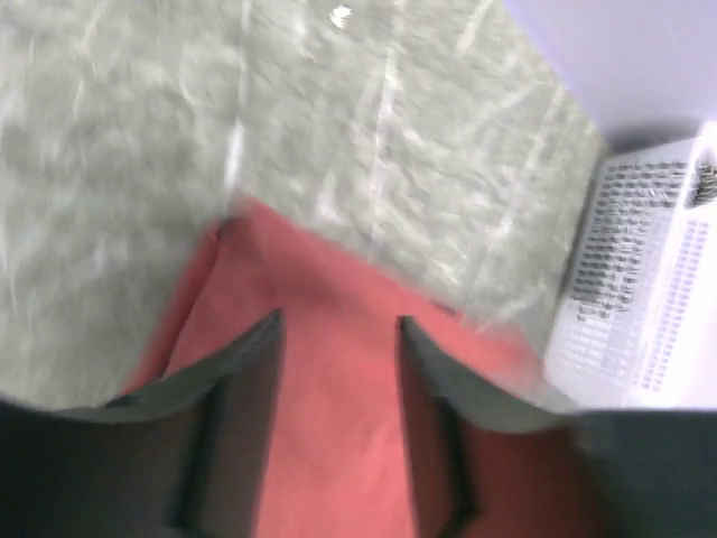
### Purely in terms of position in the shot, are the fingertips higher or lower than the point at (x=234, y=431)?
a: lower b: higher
b

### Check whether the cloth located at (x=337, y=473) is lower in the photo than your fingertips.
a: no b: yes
b

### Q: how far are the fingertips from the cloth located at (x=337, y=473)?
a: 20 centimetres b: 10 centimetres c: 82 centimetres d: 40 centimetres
a

